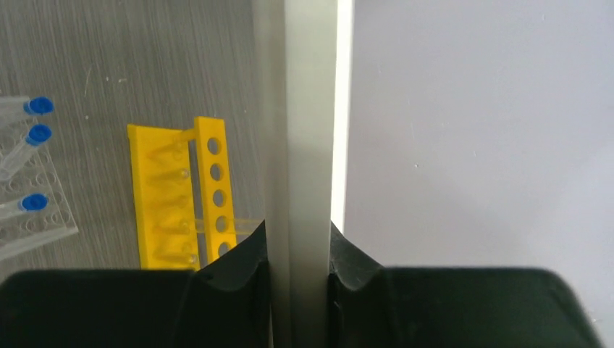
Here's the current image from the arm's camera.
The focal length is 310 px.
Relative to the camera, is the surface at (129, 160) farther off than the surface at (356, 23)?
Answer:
No
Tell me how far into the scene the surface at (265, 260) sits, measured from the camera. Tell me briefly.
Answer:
I'd estimate 8.6 cm.
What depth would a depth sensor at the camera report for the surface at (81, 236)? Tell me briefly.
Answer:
Estimated at 33.4 cm.
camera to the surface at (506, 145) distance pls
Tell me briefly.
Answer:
51.2 cm, roughly.
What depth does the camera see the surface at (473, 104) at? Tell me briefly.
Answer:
53.3 cm or so.
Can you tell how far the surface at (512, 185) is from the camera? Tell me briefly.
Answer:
Close to 51.3 cm.
